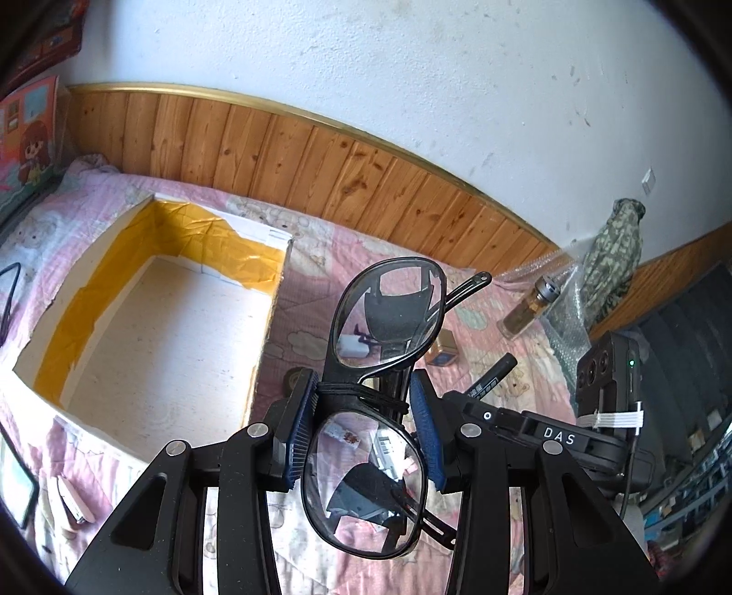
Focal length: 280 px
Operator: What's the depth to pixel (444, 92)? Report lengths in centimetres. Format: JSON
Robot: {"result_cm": 44.8}
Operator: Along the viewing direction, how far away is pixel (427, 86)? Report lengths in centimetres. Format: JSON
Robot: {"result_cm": 43.9}
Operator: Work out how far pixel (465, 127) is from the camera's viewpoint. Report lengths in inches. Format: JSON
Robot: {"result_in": 20.0}
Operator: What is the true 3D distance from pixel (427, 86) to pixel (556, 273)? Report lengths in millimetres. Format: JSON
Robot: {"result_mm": 735}
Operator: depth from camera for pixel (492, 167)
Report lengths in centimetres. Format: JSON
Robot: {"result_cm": 58.2}
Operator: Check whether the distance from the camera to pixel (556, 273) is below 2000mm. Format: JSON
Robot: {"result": true}
